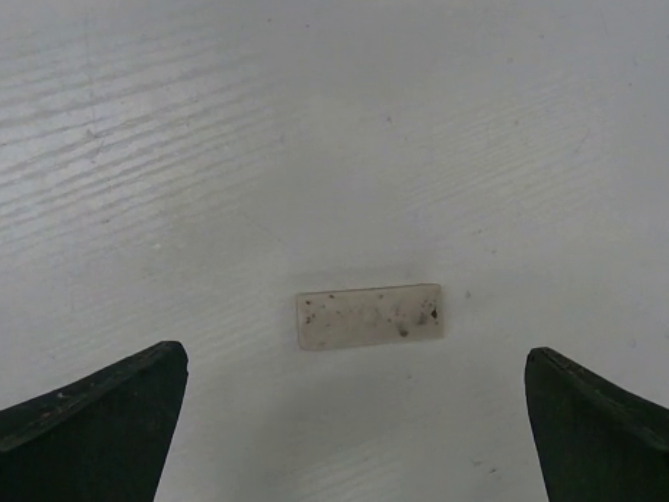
Q: Is the point at (593,288) more in the foreground than the point at (600,459)? (Y/N)
A: N
Q: depth from camera for the point at (531,466)
Use centimetres. Just the number.
A: 22.1
Q: What's the depth of the point at (262,459) in this frame, in centimetres? Just the number.
A: 20.9
Q: I want to know how far the point at (117,16) is from the camera. Use centimetres. Just the number.
A: 20.5
Q: Which is nearer to us in this shot, the point at (627,484) or the point at (189,215)?
A: point at (627,484)
Q: Please estimate how far the point at (189,215) lies from the point at (262,459). Use centimetres. Just the number.
A: 9.4
